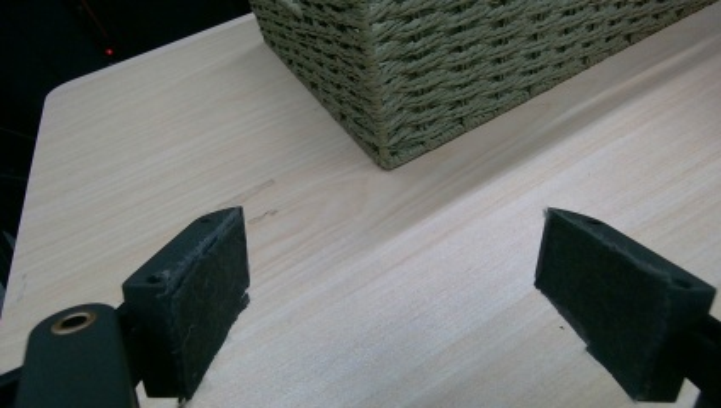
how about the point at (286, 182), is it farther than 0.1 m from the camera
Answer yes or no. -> Yes.
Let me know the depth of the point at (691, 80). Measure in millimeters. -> The depth is 238 mm.
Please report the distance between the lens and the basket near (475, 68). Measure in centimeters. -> The depth is 21.4 cm.
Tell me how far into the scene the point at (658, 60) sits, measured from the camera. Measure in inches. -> The depth is 10.1 in.
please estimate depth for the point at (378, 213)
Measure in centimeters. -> 21.2 cm from the camera.
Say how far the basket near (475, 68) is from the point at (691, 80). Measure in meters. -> It's about 0.150 m.
